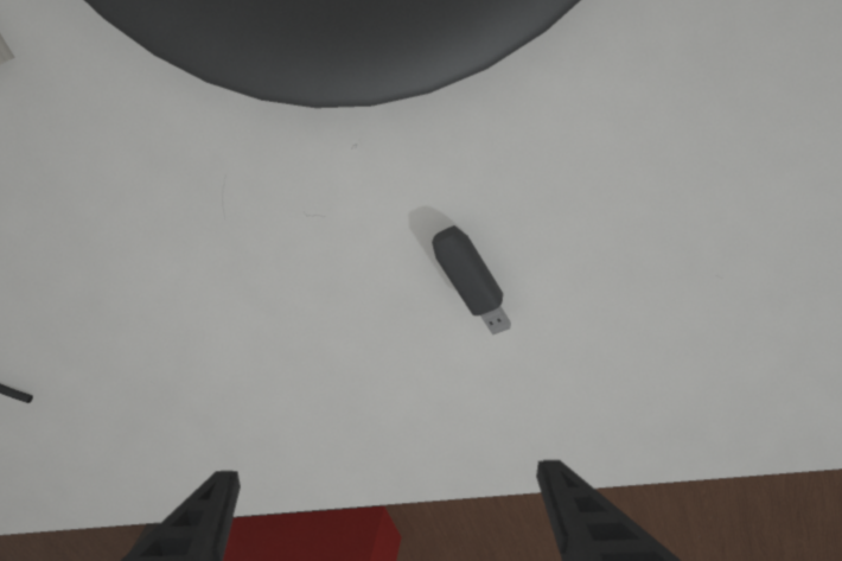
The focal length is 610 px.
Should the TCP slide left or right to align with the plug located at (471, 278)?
right

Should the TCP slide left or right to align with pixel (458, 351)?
right

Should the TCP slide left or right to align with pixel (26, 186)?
left

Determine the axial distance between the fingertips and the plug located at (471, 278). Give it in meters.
0.112 m

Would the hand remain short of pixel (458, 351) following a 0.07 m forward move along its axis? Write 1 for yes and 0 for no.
1

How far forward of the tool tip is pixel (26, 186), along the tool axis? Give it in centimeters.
17.0 cm

